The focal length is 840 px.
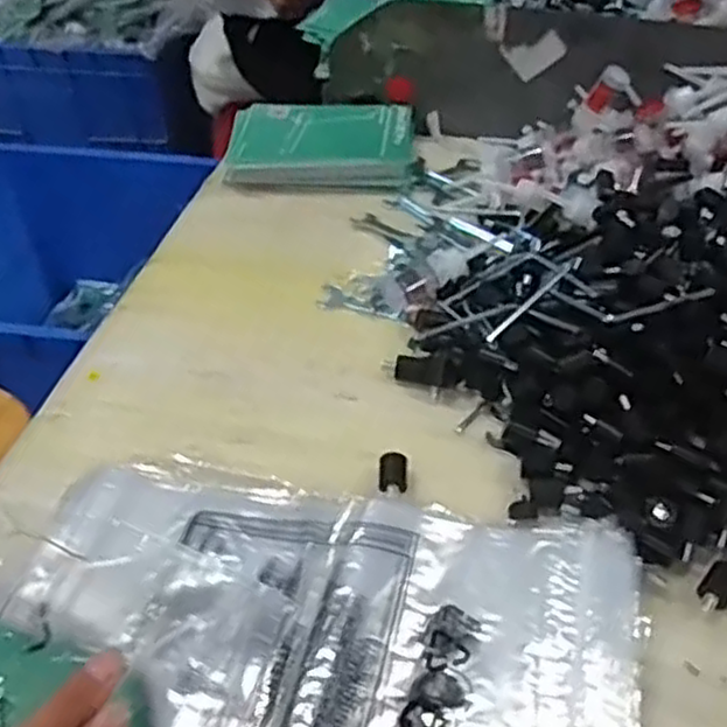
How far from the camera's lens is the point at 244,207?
83.3 cm

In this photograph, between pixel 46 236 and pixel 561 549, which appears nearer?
pixel 561 549

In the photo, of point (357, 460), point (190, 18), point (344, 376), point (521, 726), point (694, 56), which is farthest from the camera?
point (190, 18)

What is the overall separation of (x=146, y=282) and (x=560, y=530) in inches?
17.47

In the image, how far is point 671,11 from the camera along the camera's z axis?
0.83 m

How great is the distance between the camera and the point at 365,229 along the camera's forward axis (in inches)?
31.64

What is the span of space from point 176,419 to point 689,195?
0.44 meters

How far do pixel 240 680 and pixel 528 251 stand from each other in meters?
0.41

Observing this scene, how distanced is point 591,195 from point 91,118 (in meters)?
1.63

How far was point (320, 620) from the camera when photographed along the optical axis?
49.0 centimetres

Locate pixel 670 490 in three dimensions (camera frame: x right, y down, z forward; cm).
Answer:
(19.9, 8.2, 54.3)

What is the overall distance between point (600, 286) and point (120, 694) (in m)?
0.46

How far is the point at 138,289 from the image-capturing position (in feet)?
2.52

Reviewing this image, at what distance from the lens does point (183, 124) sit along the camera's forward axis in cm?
205.7

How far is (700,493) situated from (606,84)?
1.466 feet

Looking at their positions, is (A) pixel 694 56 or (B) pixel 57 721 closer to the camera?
(B) pixel 57 721

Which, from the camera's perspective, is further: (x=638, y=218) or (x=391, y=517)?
(x=638, y=218)

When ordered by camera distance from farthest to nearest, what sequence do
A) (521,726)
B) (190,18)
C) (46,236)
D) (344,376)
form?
(190,18) > (46,236) > (344,376) > (521,726)

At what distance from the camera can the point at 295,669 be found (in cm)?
47.3

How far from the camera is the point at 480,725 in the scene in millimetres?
448

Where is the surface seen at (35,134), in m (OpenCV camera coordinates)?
(-0.794, -0.554, 2.067)

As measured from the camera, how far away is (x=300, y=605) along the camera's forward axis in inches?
19.80

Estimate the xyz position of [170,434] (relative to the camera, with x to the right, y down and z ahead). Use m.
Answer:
(-0.139, 0.052, 0.614)
